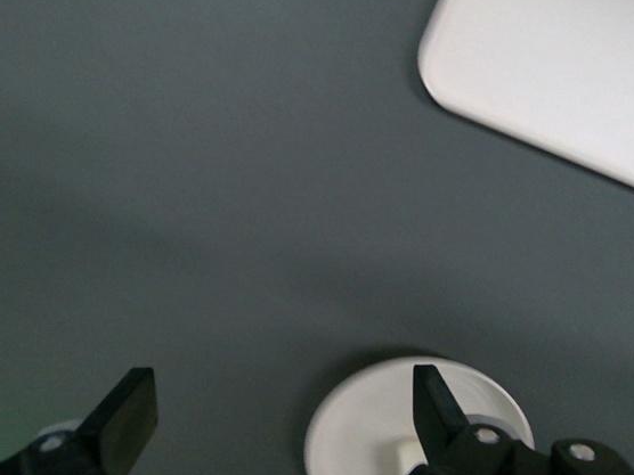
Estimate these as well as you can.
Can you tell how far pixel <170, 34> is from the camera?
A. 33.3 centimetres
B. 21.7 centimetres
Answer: A. 33.3 centimetres
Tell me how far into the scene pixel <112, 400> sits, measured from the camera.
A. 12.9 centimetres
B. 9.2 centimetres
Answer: A. 12.9 centimetres
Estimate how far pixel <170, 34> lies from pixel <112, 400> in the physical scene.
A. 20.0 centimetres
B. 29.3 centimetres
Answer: B. 29.3 centimetres
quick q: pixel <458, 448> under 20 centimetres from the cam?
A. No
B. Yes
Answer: B. Yes
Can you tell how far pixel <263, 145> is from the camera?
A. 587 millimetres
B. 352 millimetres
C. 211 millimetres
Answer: B. 352 millimetres
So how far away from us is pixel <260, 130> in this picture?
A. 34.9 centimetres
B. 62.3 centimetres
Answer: A. 34.9 centimetres
